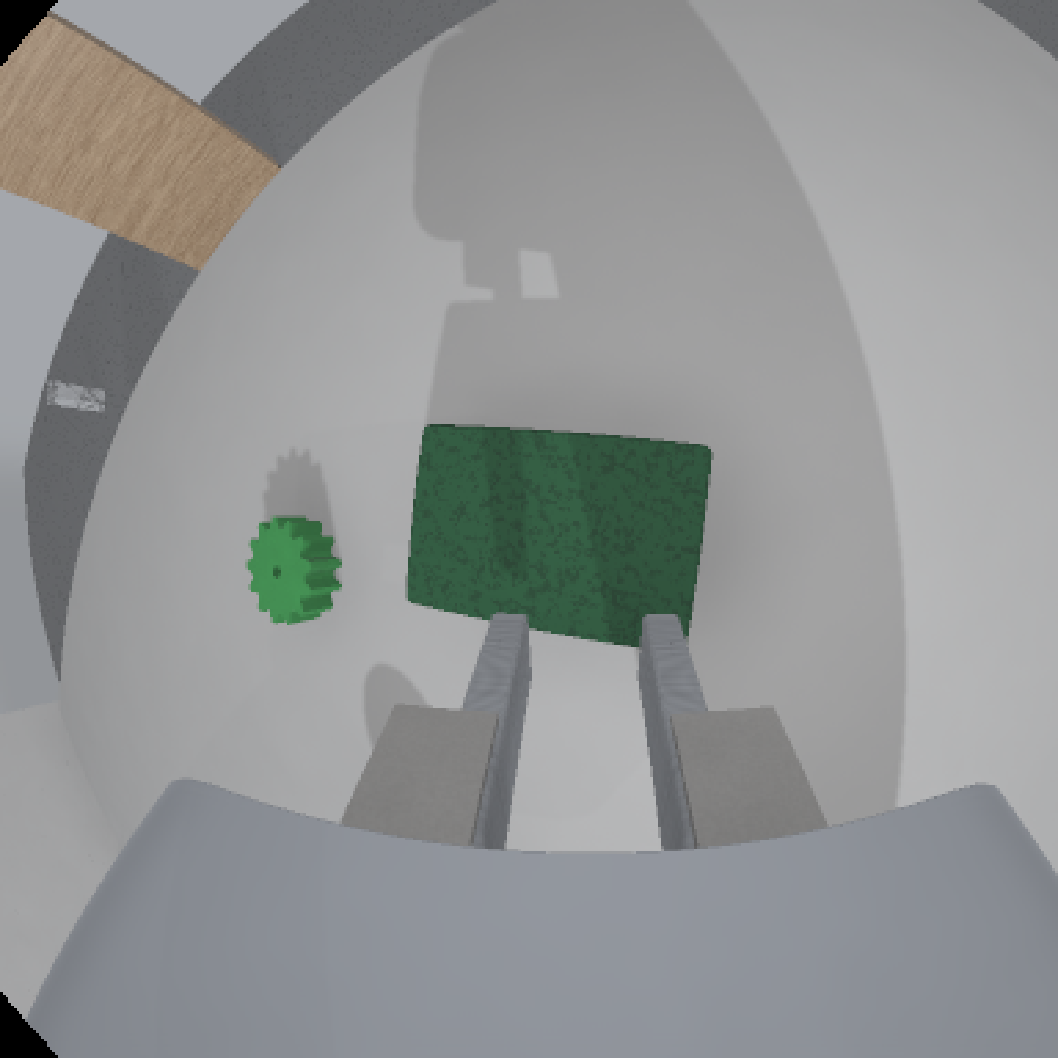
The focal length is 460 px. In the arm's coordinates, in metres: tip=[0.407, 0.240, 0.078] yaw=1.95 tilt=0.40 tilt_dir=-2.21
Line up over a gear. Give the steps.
Gear: pixel (293, 568)
Going straight down, the gripper lands at: (596, 636)
Gap right in the picture ≈ -0.130 m
Gap up in the picture ≈ 0.011 m
Picture right, in the arm's axes = (cos(yaw), sin(yaw)) = (cos(1.95), sin(1.95)) = (-0.370, 0.929)
Picture up, in the arm's axes = (-sin(yaw), cos(yaw)) = (-0.929, -0.370)
Move = gap right * picture right + gap up * picture up = -0.130 * (-0.370, 0.929) + 0.011 * (-0.929, -0.370) = (0.038, -0.125) m
New position = tip + move = (0.407, 0.240) + (0.038, -0.125) = (0.445, 0.115) m
Length of the move = sqrt(0.038^2 + (-0.125)^2) = 0.131 m
Lined up to begin with (within 0.02 m)? 0.131 >= 0.02, so no
